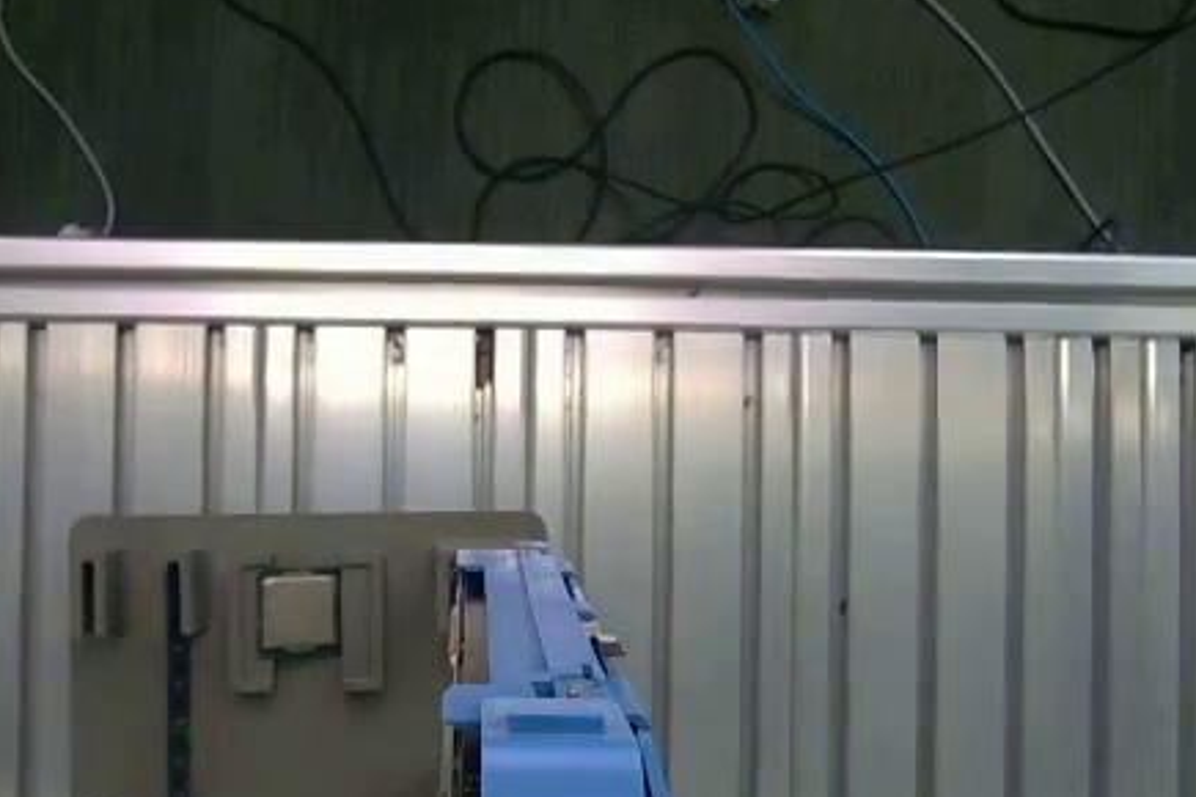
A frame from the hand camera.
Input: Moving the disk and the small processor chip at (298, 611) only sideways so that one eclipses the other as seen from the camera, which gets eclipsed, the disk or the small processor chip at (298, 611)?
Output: the small processor chip
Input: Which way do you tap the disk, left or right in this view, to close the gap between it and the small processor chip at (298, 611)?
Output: left
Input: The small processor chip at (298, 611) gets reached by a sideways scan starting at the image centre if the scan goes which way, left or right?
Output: left
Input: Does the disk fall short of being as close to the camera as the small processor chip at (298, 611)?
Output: no
